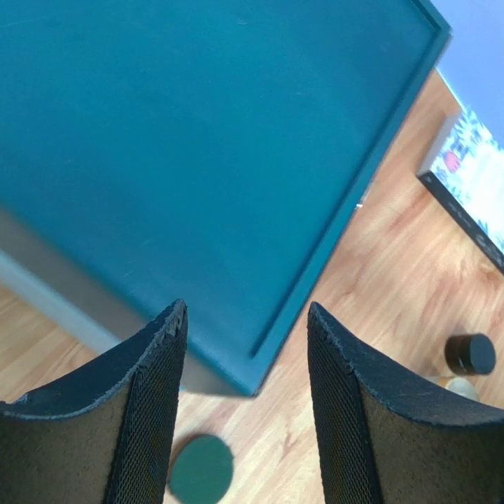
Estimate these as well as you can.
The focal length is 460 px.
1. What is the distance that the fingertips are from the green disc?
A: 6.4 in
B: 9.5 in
B: 9.5 in
